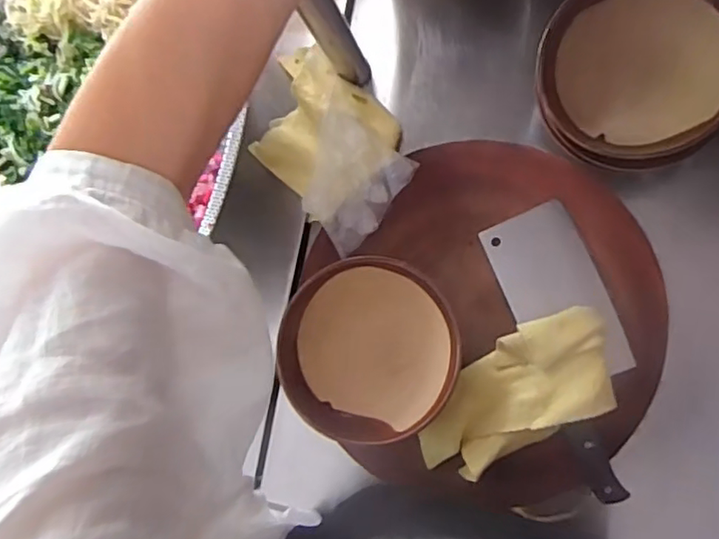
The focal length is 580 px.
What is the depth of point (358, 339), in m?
0.578
